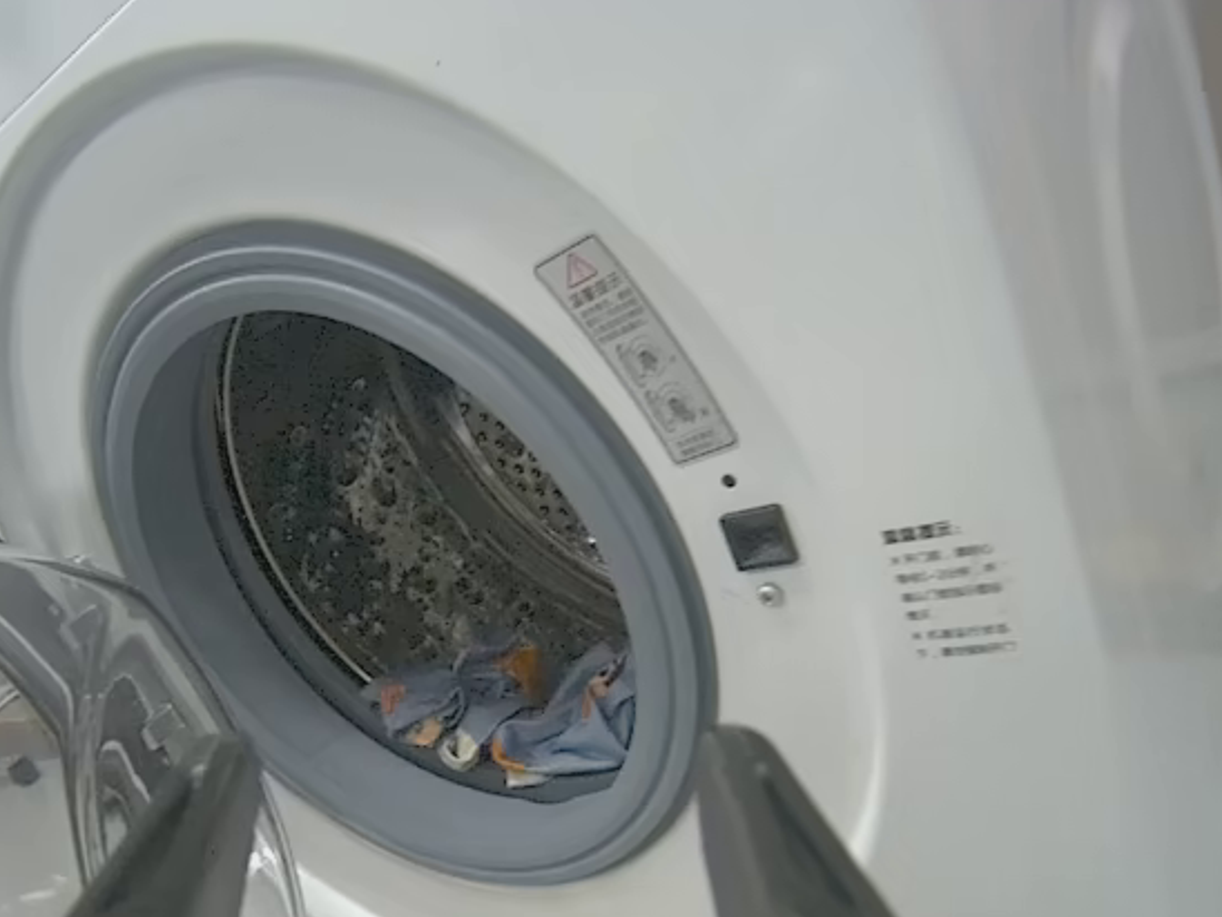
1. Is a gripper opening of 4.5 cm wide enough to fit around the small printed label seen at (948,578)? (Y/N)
Y
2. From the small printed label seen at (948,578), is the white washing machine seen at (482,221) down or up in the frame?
up
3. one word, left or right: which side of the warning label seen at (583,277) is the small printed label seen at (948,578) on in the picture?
right
